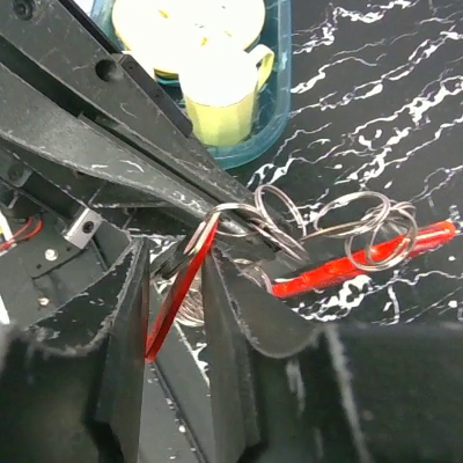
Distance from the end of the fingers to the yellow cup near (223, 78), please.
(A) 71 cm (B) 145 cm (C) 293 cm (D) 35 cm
D
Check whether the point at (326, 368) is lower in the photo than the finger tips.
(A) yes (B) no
A
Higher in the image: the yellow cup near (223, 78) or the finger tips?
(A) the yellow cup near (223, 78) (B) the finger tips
A
